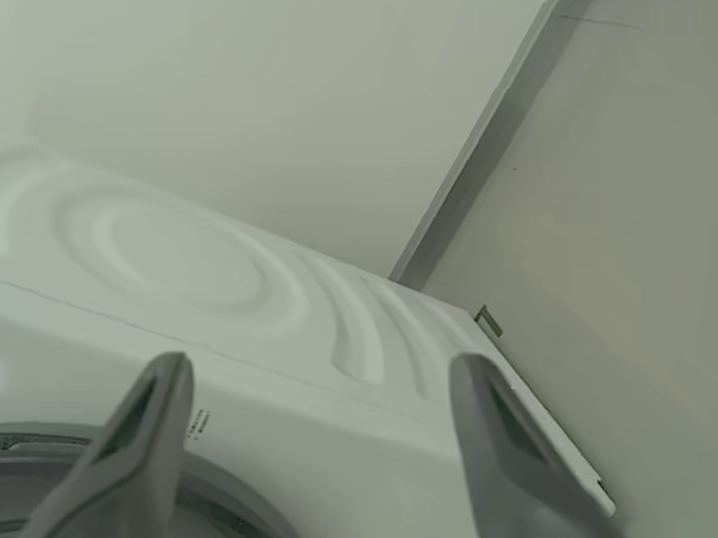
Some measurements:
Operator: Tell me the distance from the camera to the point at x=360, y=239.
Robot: 111.0 centimeters.
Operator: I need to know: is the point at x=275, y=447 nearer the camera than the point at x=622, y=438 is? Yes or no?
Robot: Yes.
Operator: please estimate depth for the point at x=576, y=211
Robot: 92.1 centimeters.
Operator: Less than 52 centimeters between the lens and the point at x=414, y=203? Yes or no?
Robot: No.
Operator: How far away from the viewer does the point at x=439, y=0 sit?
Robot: 101.2 centimeters.
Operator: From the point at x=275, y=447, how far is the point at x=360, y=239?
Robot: 63.6 centimeters.
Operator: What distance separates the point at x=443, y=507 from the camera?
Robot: 56.5 centimeters.
